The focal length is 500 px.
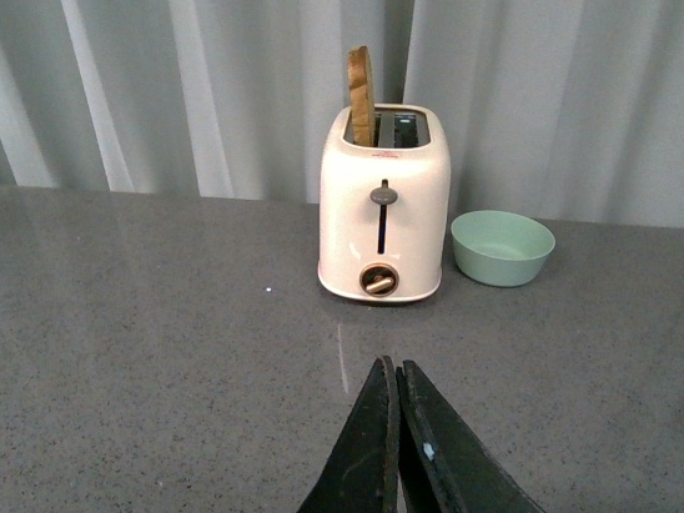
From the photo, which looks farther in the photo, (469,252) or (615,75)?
(615,75)

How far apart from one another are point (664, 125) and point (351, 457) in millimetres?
743

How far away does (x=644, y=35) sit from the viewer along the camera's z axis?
0.597 m

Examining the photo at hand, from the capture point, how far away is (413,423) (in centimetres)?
7.8

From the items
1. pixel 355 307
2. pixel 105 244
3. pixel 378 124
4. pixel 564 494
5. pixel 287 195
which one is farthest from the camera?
pixel 287 195

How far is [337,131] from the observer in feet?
1.718

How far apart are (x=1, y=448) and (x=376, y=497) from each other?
421mm

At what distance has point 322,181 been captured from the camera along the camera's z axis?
0.482 m

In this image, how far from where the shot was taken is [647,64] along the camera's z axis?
0.615 meters

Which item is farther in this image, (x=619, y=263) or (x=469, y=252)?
(x=619, y=263)

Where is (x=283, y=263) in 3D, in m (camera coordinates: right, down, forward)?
(-0.071, 0.009, 0.614)

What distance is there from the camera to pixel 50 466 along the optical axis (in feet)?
1.175

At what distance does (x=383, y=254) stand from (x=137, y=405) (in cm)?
25.6

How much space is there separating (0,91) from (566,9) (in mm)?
761

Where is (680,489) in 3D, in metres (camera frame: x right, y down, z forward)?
(0.241, 0.166, 0.343)

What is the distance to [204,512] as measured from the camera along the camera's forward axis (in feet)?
1.074

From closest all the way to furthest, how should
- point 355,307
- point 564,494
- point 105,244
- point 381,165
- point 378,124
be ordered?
point 564,494 → point 381,165 → point 355,307 → point 378,124 → point 105,244

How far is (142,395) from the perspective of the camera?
420mm

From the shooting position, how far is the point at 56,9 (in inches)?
25.88

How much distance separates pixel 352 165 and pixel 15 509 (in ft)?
1.197

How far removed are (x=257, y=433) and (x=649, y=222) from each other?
0.642 metres

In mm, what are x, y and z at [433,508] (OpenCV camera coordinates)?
(13, 36, 70)

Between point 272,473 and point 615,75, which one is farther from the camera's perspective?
point 615,75
